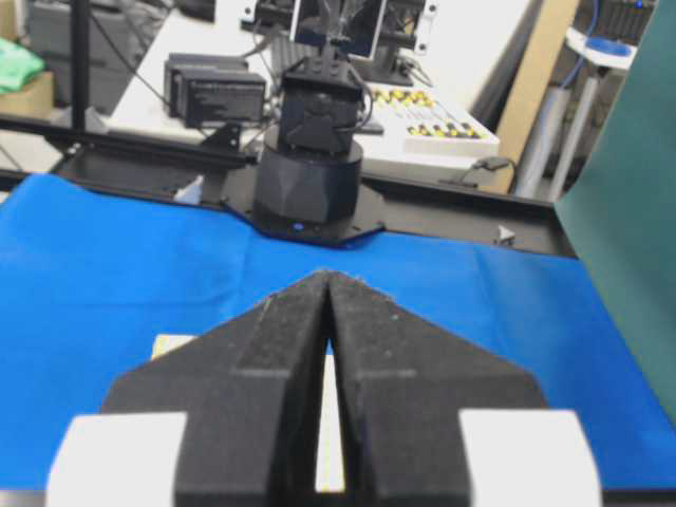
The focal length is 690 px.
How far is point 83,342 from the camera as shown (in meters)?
0.587

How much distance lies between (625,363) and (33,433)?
1.784ft

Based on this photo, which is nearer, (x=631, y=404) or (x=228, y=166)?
(x=631, y=404)

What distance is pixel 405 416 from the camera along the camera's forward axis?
0.249ft

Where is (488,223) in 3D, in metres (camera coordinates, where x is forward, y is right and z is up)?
(0.943, 0.213, 0.055)

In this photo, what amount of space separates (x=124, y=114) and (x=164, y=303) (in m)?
0.549

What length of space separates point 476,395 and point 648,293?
66.5 centimetres

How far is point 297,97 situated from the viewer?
2.338 ft

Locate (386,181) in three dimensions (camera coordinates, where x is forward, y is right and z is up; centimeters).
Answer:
(97.7, 7.5, 11.7)

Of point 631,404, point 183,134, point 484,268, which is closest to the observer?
point 631,404

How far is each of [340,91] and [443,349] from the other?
0.643 m

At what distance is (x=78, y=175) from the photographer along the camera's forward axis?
88.1 centimetres

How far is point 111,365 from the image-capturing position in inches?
22.33

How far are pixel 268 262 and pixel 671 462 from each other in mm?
428

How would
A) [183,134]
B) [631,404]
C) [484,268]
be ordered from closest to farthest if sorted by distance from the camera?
[631,404] → [484,268] → [183,134]

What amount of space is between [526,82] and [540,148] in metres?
0.393

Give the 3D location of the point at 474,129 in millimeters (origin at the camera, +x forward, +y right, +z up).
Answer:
(1259, 259, 246)

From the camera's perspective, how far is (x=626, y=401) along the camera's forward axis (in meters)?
0.631

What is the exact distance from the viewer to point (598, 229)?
776 mm

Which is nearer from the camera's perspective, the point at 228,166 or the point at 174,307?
the point at 174,307

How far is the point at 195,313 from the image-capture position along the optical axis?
2.126 ft

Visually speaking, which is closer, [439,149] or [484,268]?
[484,268]

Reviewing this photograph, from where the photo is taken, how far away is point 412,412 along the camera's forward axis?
7.7cm
